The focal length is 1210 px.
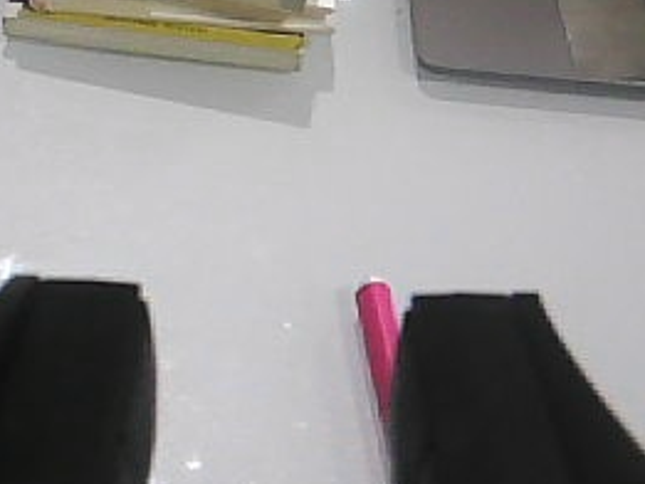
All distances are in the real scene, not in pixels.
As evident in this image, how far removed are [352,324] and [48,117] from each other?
18.0 centimetres

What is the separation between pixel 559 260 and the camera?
22.20 inches

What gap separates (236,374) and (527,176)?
0.188 m

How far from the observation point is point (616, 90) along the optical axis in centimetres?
64.3

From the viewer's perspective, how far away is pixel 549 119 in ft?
2.053

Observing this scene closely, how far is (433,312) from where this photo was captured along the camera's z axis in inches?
4.54

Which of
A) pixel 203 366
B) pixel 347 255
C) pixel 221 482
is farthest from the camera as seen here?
pixel 347 255

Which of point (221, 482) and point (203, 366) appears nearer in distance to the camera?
point (221, 482)

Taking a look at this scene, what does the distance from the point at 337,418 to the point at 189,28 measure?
224 mm

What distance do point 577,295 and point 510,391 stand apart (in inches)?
18.06

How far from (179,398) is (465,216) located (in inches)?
6.62

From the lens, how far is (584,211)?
58.6 centimetres

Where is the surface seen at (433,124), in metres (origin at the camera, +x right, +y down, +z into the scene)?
(0.056, -0.059, 0.611)

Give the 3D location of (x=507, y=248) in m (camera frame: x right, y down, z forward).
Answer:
(0.085, 0.002, 0.564)

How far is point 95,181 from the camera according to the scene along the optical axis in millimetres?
553

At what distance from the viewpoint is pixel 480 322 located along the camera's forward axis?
0.114 meters

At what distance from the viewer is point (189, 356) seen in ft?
1.639

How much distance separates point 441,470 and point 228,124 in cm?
50.5

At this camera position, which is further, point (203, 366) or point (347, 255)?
point (347, 255)

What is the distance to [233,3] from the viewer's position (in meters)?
0.597

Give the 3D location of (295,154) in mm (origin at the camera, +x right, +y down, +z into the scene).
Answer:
(-13, -42, 584)

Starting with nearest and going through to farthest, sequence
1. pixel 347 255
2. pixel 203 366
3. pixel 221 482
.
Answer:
pixel 221 482 < pixel 203 366 < pixel 347 255
